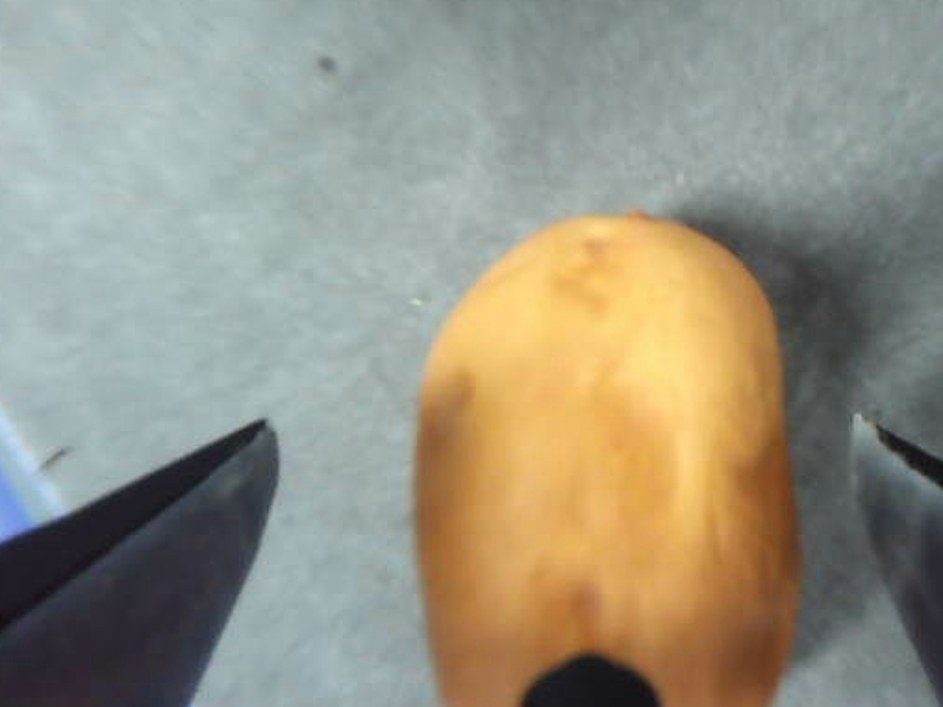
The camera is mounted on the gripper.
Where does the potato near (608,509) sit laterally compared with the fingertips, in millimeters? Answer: Right 4 millimeters
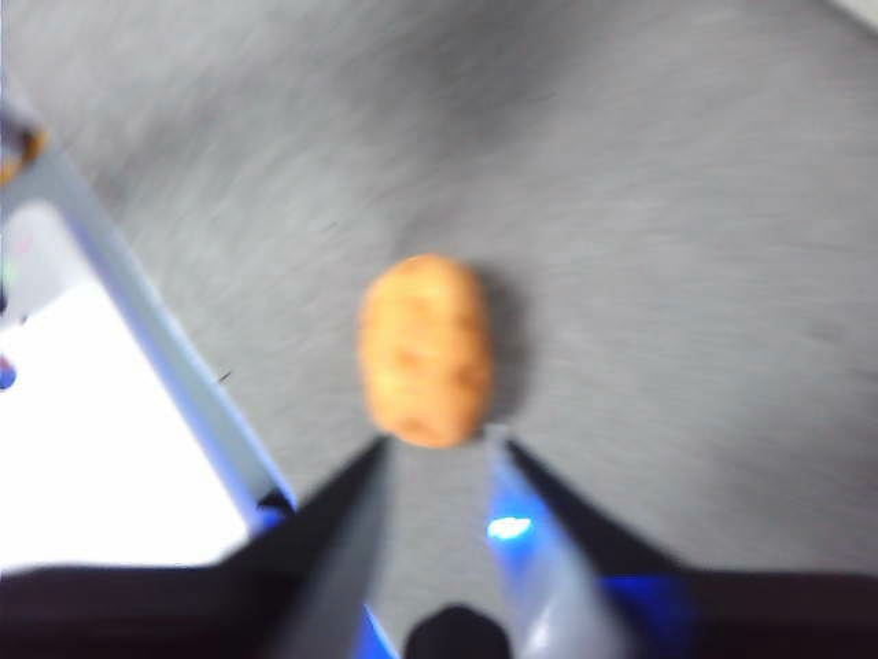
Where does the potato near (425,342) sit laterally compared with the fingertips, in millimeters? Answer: Left 11 millimeters
